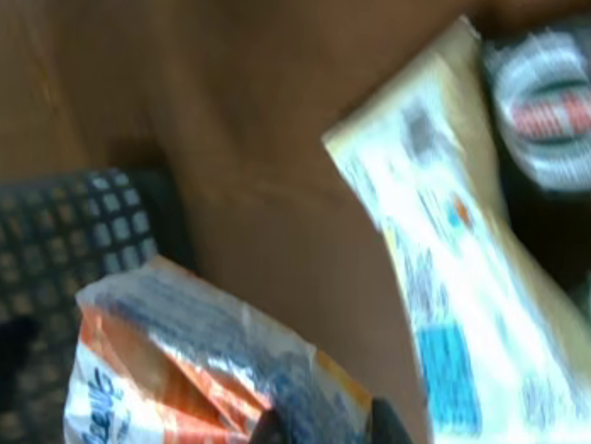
What depth does the camera see pixel [497, 363] at in mm? Number only.
266
So how far away from us is pixel [566, 285] in this picture in mm? Number only.
265
From where this photo was taken, how far away is pixel [34, 97] in mm? Number only.
881
hey which is further back, pixel [488, 419] or pixel [148, 177]
pixel [148, 177]
